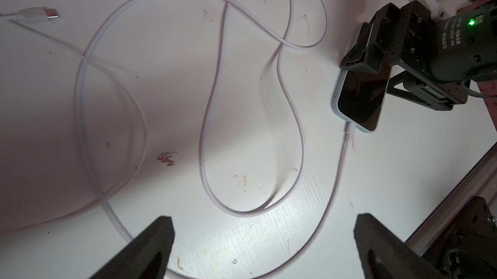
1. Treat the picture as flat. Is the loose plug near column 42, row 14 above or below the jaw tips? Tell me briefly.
The loose plug near column 42, row 14 appears above the jaw tips in the picture.
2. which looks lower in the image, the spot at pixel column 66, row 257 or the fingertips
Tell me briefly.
The spot at pixel column 66, row 257 is lower in the image.
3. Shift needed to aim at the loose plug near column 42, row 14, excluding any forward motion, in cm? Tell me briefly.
The move is 19.7 centimetres left and 8.2 centimetres up.
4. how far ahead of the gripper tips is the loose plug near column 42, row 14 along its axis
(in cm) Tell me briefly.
The loose plug near column 42, row 14: 13.0 centimetres.
